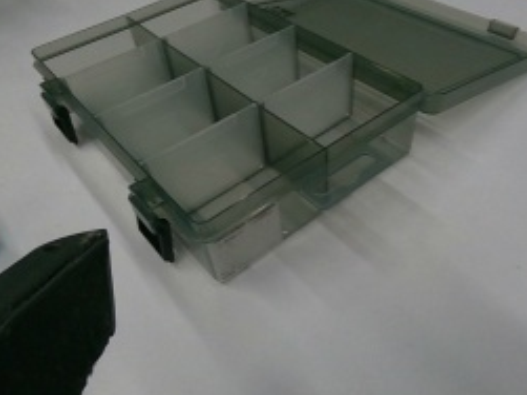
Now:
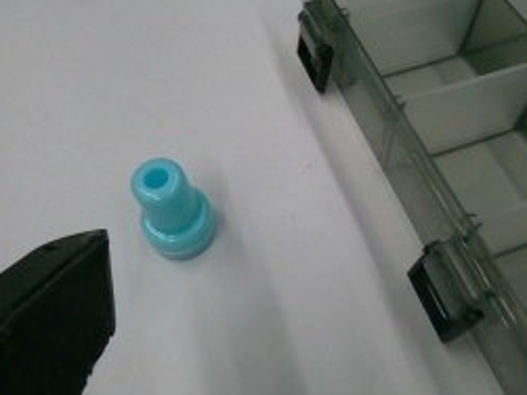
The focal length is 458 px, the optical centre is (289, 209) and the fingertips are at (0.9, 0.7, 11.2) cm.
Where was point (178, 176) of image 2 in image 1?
out of view
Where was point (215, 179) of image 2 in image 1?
out of view
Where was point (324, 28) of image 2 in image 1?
[55, 95]
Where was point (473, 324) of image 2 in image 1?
[169, 232]
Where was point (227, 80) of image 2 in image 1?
[3, 157]
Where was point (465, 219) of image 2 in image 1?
[137, 166]
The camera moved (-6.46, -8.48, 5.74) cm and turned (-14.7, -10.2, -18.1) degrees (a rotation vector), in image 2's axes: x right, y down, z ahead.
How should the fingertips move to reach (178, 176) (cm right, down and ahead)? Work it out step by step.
Match in image 1: out of view, so can't triangulate
Depth by eye ~ 14.8 cm
Right of the camera = (x - centre x) * depth / focal length = (178 - 289) * 14.8 / 458 = -3.6 cm
Down from the camera = (y - centre y) * depth / focal length = (176 - 209) * 14.8 / 458 = -1.1 cm
Offset = (right, down, depth) - fingertips = (-3.6, -1.1, 14.8) - (0.9, 0.7, 11.2) = (-4.5, -1.8, 3.6) cm
If I closed now, would that point be between the fingertips? no
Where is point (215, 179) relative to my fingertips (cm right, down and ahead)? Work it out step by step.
Match in image 1: out of view, so can't triangulate
Depth by eye ~ 19.1 cm
Right of the camera = (x - centre x) * depth / focal length = (215 - 289) * 19.1 / 458 = -3.1 cm
Down from the camera = (y - centre y) * depth / focal length = (179 - 209) * 19.1 / 458 = -1.3 cm
Offset = (right, down, depth) - fingertips = (-3.1, -1.3, 19.1) - (0.9, 0.7, 11.2) = (-4.0, -2.0, 7.9) cm
If I closed now, would that point be between the fingertips? no
